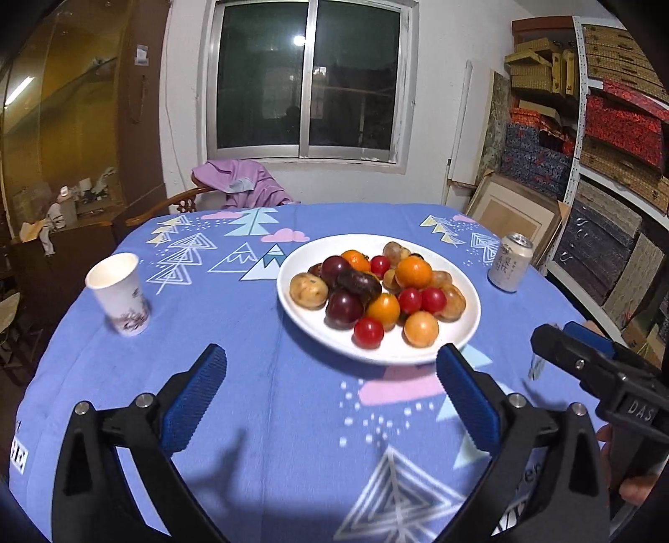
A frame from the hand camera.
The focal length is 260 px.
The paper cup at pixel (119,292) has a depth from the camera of 20.7 cm.
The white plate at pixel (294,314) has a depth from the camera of 25.5 cm.
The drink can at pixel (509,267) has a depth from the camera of 34.4 cm.
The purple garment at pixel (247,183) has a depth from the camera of 99.1 cm.
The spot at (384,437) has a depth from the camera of 18.2 cm.
